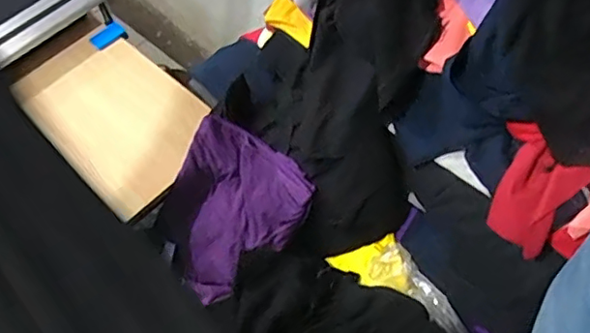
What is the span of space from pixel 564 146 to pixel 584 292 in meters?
0.174

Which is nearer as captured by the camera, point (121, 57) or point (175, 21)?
point (121, 57)

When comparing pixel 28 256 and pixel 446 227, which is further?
pixel 28 256

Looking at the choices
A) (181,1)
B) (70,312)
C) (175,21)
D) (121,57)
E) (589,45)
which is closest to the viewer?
(589,45)

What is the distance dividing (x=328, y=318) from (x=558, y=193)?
394mm

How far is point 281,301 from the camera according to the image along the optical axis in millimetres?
929

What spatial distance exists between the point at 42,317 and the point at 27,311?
0.083 ft

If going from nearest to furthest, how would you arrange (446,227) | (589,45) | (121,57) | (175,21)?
(589,45)
(446,227)
(121,57)
(175,21)

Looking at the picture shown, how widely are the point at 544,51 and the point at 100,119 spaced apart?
0.823 meters

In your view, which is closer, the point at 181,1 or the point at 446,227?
the point at 446,227

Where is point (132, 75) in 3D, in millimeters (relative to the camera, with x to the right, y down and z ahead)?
(-338, -190, 1170)

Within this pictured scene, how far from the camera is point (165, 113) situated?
1.136m

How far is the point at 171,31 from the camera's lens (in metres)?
2.361

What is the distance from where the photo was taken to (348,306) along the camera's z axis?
35.44 inches

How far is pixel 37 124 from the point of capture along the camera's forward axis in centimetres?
110.1

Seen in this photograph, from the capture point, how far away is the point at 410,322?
836mm

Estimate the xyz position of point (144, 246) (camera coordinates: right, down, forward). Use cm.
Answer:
(-27.2, 14.4, 102.1)

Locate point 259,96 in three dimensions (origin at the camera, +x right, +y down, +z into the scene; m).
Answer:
(-0.064, -0.127, 1.020)

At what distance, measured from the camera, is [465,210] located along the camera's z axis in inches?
32.77

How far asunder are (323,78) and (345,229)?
0.923ft

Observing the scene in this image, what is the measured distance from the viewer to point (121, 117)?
1.129m

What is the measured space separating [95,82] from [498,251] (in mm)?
834

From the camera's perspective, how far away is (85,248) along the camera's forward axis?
3.310ft
